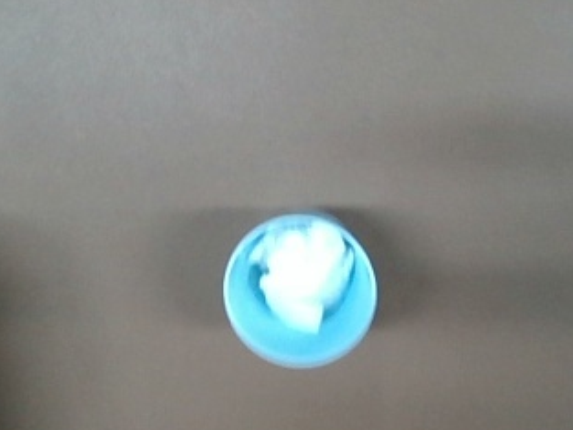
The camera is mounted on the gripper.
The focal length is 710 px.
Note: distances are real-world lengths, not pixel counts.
- distance pixel (544,306) to pixel (2,35): 36.3 cm
- pixel (513,231)–pixel (132,361) distance: 25.3 cm
- pixel (544,306) camera depth: 43.1 cm
- camera-to-pixel (513,231) distance: 42.4 cm
- pixel (132,361) camera range: 45.8 cm
- pixel (176,154) camera distance: 43.0 cm
- camera depth of pixel (2,35): 42.4 cm
- distance camera to pixel (454,277): 43.2 cm
